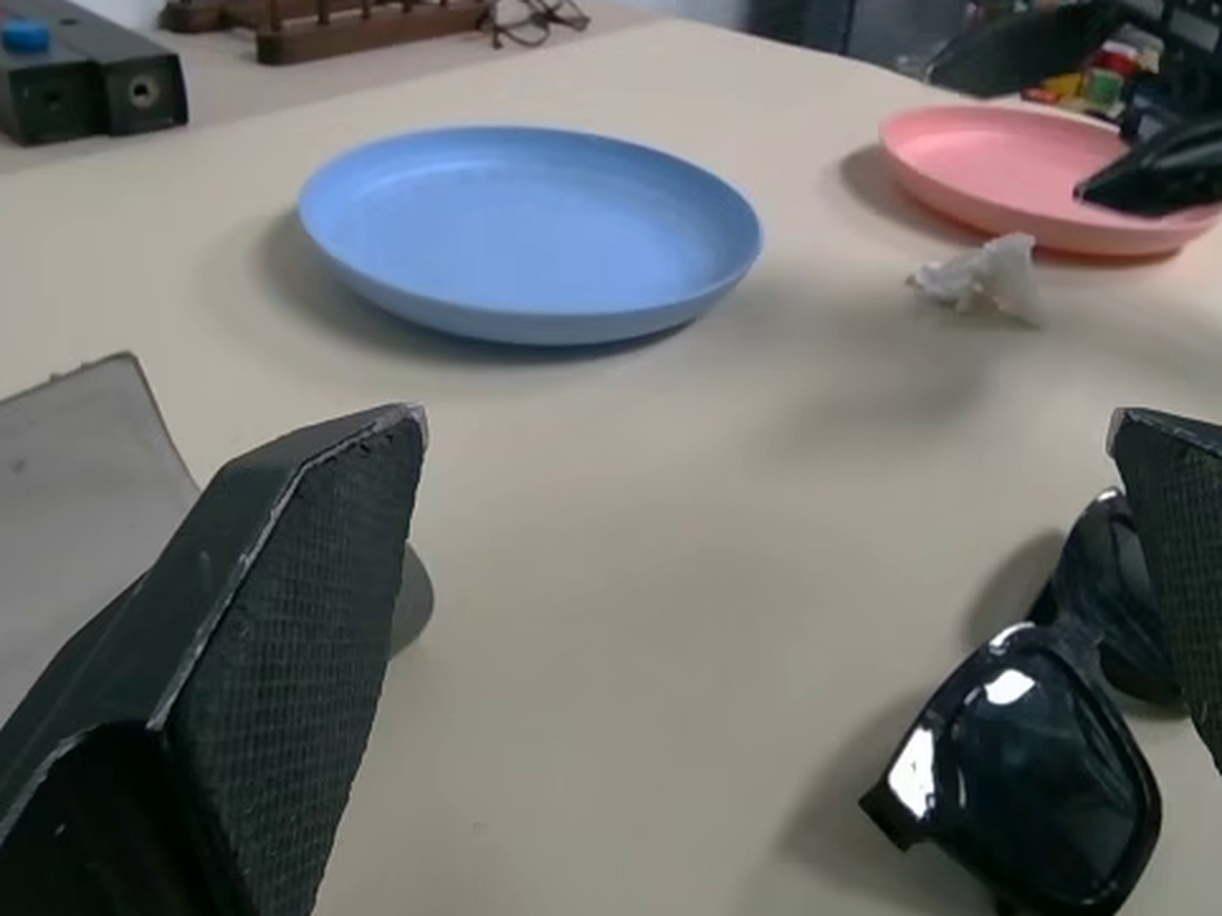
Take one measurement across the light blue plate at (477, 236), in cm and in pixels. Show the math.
Actual size ≈ 18.3 cm
Edges: (312, 236), (760, 236)
Apparent size = 760 − 312 = 448 px
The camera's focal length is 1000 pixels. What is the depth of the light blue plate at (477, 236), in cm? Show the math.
Distance = focal length × actual size ÷ apparent size = 1000 × 18.3 ÷ 448 = 40.8 cm
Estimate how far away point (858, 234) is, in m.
0.502
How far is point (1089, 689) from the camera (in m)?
0.226
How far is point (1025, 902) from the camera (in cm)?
19.0
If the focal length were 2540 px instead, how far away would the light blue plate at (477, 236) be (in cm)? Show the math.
Distance = focal length × actual size ÷ apparent size = 2540 × 18.3 ÷ 448 = 103.8 cm
